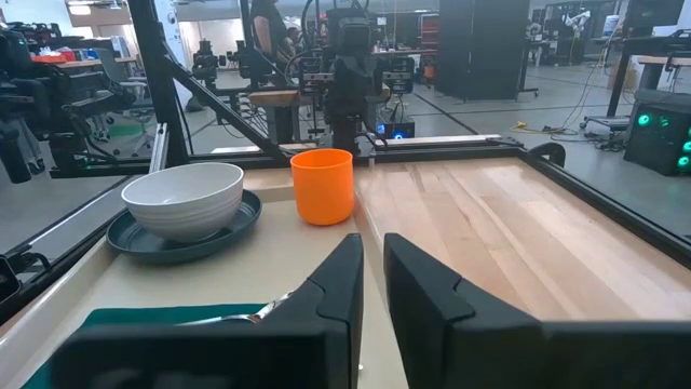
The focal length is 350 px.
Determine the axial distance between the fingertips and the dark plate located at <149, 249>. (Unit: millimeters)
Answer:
297 mm
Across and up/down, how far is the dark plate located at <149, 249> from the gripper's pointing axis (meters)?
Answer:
left by 0.262 m / down by 0.170 m
